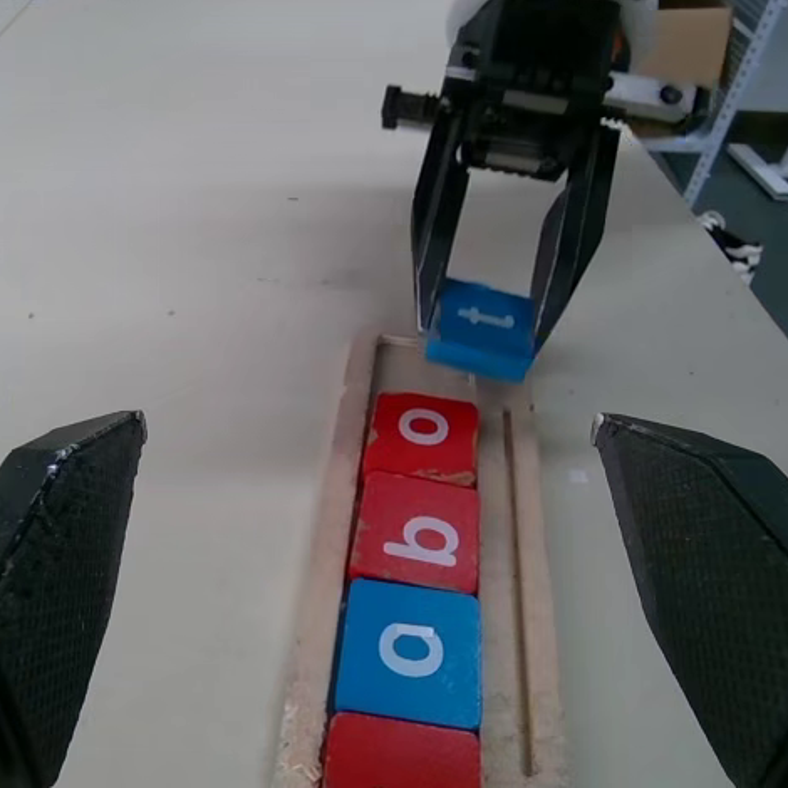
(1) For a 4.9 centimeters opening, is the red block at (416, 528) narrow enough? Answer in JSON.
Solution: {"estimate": true}
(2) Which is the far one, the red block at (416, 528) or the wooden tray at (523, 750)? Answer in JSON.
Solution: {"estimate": "red block"}
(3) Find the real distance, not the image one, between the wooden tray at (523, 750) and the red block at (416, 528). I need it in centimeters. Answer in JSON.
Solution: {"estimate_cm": 5.3}
